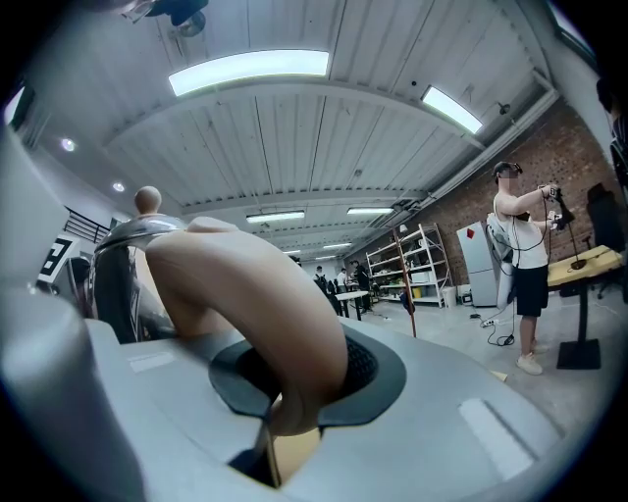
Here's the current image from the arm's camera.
Input: Is point column 312, row 241 less than 3 metres away from where the picture was taken?
1. No 2. Yes
Output: 1
Input: For this photo, is point column 418, row 227 or point column 361, row 150 closer to the camera?
1. point column 418, row 227 2. point column 361, row 150
Output: 2
Input: Is point column 402, row 140 or is point column 362, row 177 the farther one from the camera?
1. point column 362, row 177 2. point column 402, row 140
Output: 1
Input: Tell me if point column 388, row 166 is beyond 1 metre from the camera.
1. Yes 2. No
Output: 1
Input: please estimate depth for point column 199, row 156
1. 5.69 metres 2. 1.26 metres 3. 2.67 metres
Output: 2
